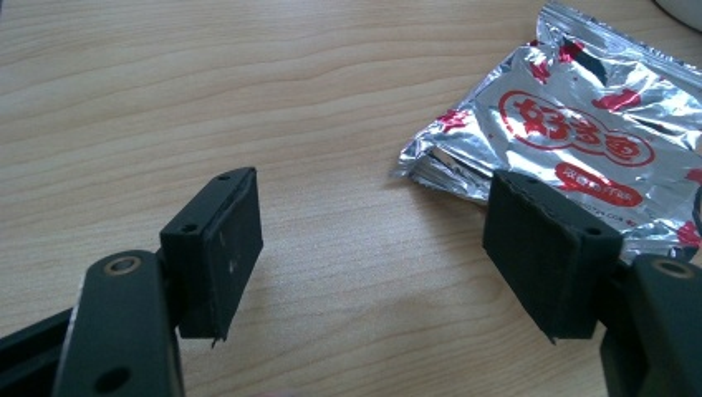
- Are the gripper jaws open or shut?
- The gripper jaws are open.
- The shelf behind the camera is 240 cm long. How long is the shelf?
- The shelf is 240 cm long.
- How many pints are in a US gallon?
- There are 8 pints in a US gallon.
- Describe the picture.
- A black two-fingered gripper is open above a light wood-grain surface, with a shiny silver packet with red markings on the right.
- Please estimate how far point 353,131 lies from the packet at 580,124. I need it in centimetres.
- The straight-line distance between point 353,131 and the packet at 580,124 is 10.9 cm.
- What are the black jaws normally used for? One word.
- Gripping
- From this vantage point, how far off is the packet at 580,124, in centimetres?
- The depth of the packet at 580,124 is 16.9 cm.
